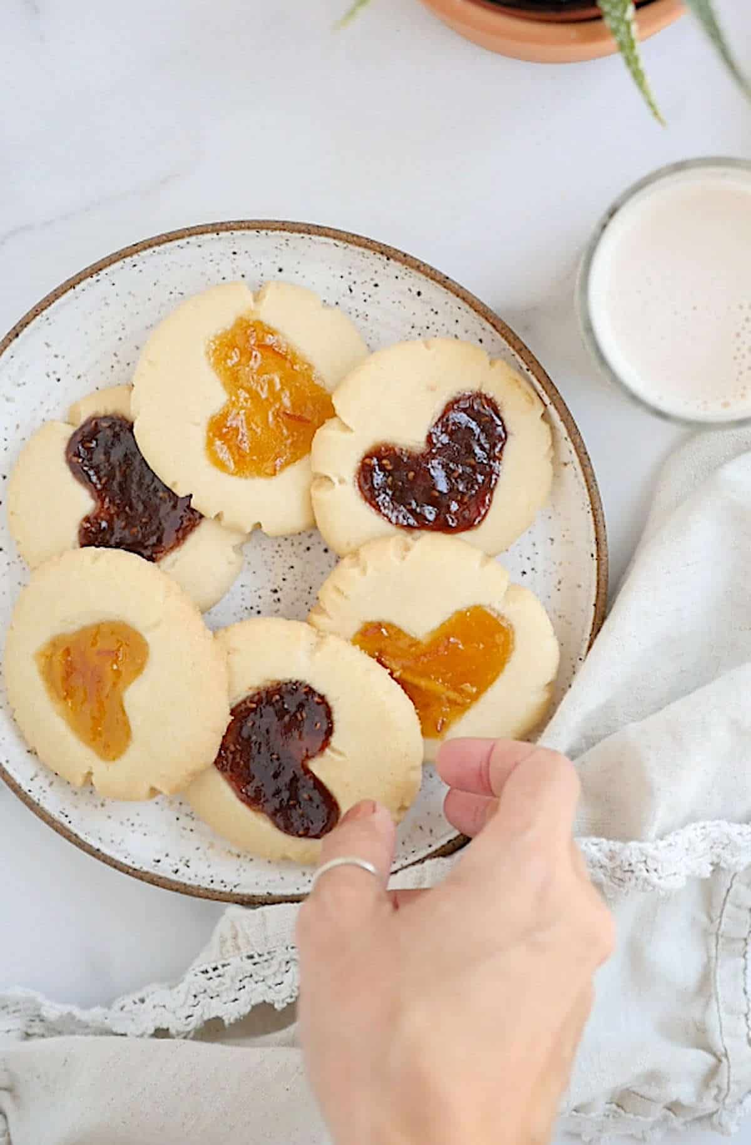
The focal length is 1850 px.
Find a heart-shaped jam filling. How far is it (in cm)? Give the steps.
Pixel: (262, 402)
Edges: (258, 321), (267, 476)
Size in the image = sqrt((267 - 258)^2 + (476 - 321)^2) = 155 px
Actual size ≈ 5.0 cm
Depth = focal length * actual size / size in the image = 1850 * 5.0 / 155 = 59.7 cm
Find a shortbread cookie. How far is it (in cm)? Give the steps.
Pixel: (445, 633)
Edges: (345, 558), (546, 707)
Size in the image = sqrt((546 - 345)^2 + (707 - 558)^2) = 250 px
Actual size ≈ 8.1 cm
Depth = focal length * actual size / size in the image = 1850 * 8.1 / 250 = 59.9 cm
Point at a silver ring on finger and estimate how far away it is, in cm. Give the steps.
Pixel: (346, 863)
Edges: (315, 872), (375, 864)
Size in the image = sqrt((375 - 315)^2 + (872 - 864)^2) = 61 px
Actual size ≈ 1.5 cm
Depth = focal length * actual size / size in the image = 1850 * 1.5 / 61 = 45.5 cm
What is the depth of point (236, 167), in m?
0.61
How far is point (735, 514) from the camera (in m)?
0.60
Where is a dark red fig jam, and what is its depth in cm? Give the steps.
Pixel: (281, 757)
Edges: (266, 688), (298, 837)
Size in the image = sqrt((298 - 266)^2 + (837 - 688)^2) = 152 px
Actual size ≈ 4.9 cm
Depth = focal length * actual size / size in the image = 1850 * 4.9 / 152 = 59.6 cm
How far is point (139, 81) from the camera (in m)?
0.60
